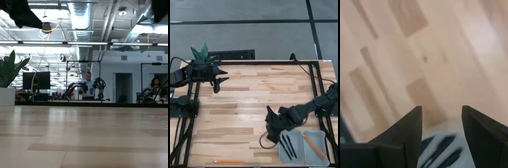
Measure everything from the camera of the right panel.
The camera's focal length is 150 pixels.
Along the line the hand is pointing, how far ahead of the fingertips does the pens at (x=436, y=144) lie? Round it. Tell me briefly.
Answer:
The along-axis distance from the fingertips to the pens at (x=436, y=144) works out to 12 cm.
